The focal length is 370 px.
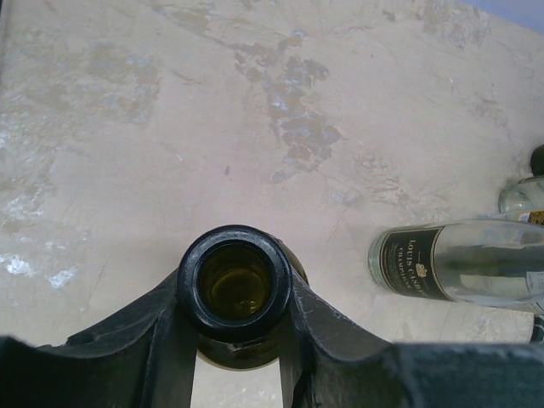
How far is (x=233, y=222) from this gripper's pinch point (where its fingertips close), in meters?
0.253

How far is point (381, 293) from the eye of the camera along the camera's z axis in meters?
0.461

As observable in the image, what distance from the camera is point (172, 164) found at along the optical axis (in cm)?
38.1

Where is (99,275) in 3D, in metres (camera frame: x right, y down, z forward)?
(-0.163, 0.068, 0.340)

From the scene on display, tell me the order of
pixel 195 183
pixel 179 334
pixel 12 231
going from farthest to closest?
1. pixel 195 183
2. pixel 12 231
3. pixel 179 334

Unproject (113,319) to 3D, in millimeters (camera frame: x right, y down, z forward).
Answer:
(-38, 27, 85)

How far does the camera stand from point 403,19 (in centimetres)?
54.2

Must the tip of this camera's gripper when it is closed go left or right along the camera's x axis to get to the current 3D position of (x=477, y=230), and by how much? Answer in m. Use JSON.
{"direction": "right", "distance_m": 0.197}

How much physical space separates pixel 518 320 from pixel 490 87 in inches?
14.22

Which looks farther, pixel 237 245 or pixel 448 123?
pixel 448 123

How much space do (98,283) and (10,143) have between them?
15.2 cm

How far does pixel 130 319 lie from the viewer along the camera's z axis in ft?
0.275

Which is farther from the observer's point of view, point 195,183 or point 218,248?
point 195,183

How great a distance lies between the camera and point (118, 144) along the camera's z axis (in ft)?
1.189

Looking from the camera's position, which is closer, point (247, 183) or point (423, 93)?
point (247, 183)

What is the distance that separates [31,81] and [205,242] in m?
0.336

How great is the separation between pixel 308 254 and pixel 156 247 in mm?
171

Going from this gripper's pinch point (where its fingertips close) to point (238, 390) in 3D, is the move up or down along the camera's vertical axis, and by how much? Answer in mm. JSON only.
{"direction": "down", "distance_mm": 168}

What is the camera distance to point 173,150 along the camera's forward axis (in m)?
0.383

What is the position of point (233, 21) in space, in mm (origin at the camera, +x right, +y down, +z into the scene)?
(-46, -216, 432)

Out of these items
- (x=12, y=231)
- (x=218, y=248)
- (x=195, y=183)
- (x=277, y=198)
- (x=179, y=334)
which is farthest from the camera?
(x=277, y=198)

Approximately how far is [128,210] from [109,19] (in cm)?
20.1

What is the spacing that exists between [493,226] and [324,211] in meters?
0.177

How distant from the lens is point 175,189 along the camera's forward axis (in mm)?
378

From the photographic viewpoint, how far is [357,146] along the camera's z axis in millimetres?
478

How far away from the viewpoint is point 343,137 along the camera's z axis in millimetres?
471

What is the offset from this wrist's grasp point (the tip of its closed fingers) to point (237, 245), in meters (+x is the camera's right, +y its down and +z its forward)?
(0.002, -0.012, -0.034)
